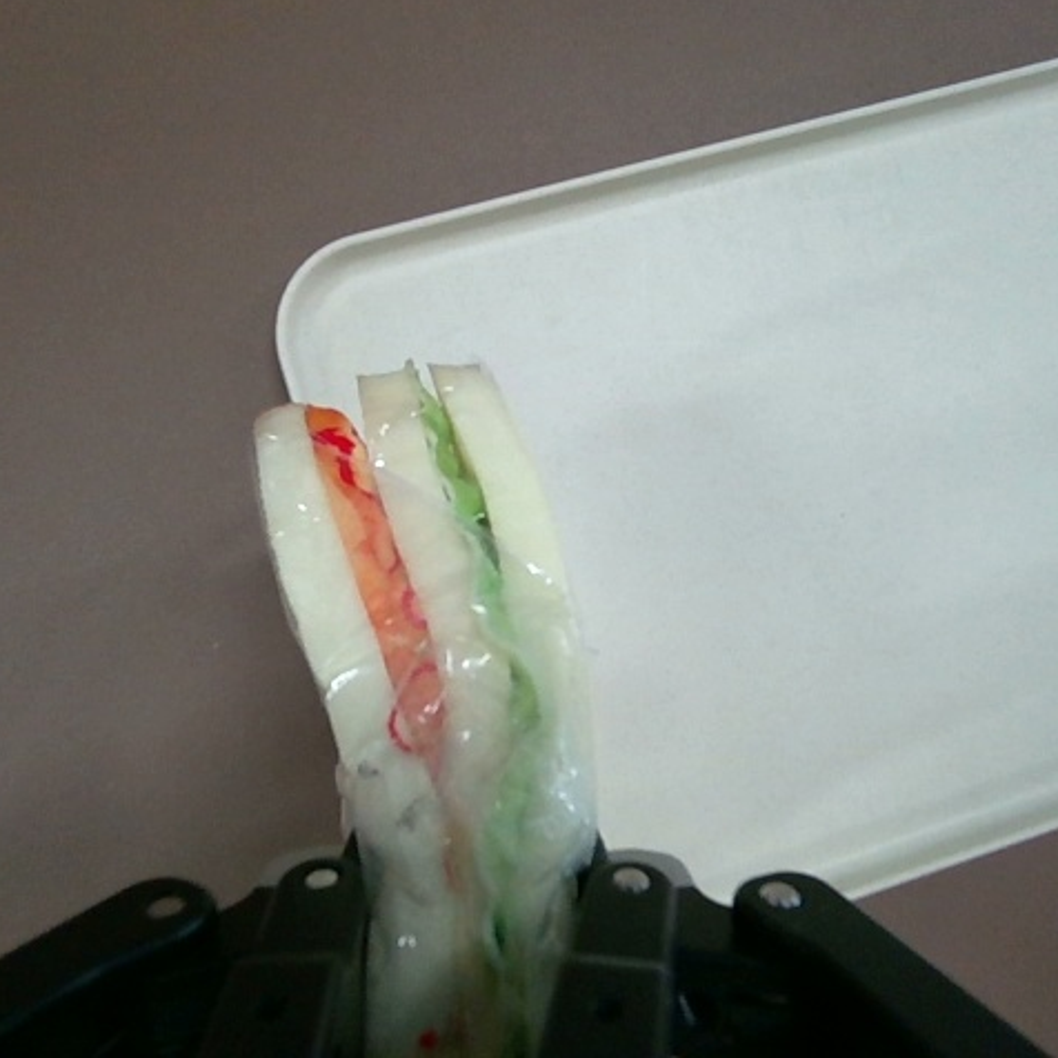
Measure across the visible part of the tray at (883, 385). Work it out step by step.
Actual size ≈ 27.0 cm
Opposite edges: (750, 136), (934, 867)
Size in the image = √((934 − 750)² + (867 − 136)²) = 754 px
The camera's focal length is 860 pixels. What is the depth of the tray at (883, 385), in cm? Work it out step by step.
Distance = focal length × actual size / size in the image = 860 × 27.0 / 754 = 30.8 cm
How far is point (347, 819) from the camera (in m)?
0.134
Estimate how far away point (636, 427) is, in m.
0.304
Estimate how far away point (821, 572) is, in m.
0.309
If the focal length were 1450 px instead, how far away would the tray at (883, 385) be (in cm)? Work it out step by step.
Distance = focal length × actual size / size in the image = 1450 × 27.0 / 754 = 51.9 cm
